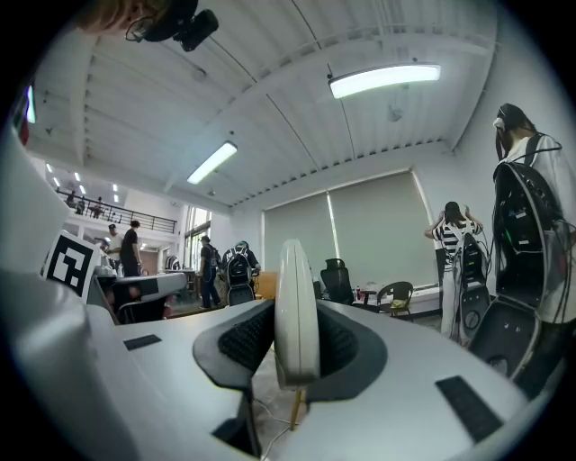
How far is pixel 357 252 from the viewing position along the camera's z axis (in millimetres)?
2605

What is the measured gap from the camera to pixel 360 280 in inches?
98.36

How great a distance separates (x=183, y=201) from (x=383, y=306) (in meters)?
4.846

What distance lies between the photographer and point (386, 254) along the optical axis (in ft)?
7.586

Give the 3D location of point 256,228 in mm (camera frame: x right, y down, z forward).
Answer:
(-1002, -185, 3775)

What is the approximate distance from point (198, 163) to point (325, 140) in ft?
8.090

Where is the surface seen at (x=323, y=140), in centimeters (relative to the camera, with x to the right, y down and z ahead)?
(56.0, -165.0, 209.1)

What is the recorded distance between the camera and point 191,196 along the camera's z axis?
3131mm

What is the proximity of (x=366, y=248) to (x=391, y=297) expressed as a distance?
1.046 m

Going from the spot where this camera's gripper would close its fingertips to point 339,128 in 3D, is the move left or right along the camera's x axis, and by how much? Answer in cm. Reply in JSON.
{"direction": "right", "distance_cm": 78.5}

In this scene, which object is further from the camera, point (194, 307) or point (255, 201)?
point (255, 201)

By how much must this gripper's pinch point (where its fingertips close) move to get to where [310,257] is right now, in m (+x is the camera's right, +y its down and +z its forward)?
(0.450, 0.478, 2.984)

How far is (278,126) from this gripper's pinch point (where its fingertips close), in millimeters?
2395

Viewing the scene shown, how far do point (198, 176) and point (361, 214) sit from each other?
3256 millimetres

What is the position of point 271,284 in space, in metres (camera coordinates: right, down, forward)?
(-0.465, 1.130, 3.017)

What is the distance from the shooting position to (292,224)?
3.475 meters

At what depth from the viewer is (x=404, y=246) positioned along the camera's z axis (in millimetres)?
2150

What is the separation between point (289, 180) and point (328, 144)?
133.7cm

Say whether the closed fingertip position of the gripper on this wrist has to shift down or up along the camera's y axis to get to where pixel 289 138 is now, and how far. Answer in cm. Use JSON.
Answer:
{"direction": "up", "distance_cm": 167.3}

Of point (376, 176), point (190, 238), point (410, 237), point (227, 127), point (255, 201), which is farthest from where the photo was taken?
point (190, 238)

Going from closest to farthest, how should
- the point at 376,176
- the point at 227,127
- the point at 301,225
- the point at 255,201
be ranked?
the point at 227,127
the point at 376,176
the point at 301,225
the point at 255,201

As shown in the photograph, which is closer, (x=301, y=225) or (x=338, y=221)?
(x=338, y=221)

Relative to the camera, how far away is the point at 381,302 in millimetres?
1974

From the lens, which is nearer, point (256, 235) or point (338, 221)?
point (338, 221)

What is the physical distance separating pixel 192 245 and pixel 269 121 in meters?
6.204

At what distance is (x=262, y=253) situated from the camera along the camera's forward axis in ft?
12.063

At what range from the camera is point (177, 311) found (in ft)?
7.214
